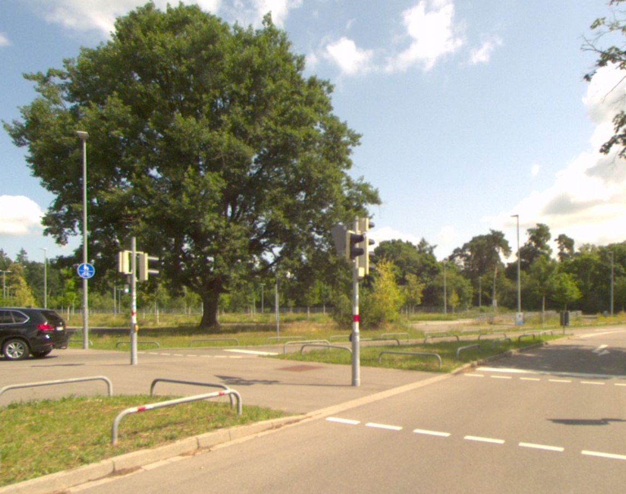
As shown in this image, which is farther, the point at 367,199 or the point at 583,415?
the point at 367,199

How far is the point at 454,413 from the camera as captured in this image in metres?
7.97

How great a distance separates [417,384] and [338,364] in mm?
3332

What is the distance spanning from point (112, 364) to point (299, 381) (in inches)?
299

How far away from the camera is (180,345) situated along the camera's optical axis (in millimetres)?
22225

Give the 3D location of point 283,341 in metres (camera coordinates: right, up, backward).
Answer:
(-1.21, -4.47, -23.62)

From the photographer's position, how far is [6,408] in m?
9.04

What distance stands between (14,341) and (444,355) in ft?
45.3

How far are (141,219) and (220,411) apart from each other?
2133cm

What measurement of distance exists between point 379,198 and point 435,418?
26.5 m

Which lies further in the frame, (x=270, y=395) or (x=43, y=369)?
(x=43, y=369)

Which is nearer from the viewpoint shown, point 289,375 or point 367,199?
point 289,375

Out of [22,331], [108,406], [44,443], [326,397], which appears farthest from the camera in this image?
[22,331]

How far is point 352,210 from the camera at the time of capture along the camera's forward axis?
100 feet

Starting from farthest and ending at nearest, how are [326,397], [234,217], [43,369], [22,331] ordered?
[234,217]
[22,331]
[43,369]
[326,397]

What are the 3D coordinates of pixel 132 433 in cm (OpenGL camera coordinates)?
(-226, -242, -662)

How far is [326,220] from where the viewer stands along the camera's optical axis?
117ft

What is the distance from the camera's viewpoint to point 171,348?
69.7ft

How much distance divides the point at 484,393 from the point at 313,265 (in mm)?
21173

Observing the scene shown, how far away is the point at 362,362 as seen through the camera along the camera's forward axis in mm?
14384

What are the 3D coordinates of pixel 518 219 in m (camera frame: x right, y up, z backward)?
(15.69, 2.11, -36.48)

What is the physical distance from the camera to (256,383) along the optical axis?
11187 mm

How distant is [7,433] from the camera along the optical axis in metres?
6.79
